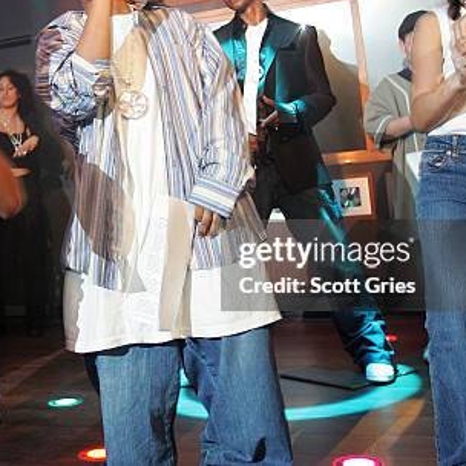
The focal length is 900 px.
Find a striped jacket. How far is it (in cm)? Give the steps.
Location: (183, 123)
Opposite edges: (131, 3), (195, 267)
Apparent size = √((195 - 131)² + (267 - 3)²) = 272 px
Real size ≈ 64.0 cm
Depth = focal length · real size / apparent size = 900 · 64.0 / 272 = 211.8 cm
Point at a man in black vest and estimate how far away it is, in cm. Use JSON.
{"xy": [292, 138], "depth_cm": 333.7}
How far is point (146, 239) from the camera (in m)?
2.076
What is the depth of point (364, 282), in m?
3.322
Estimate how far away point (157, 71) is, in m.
2.140
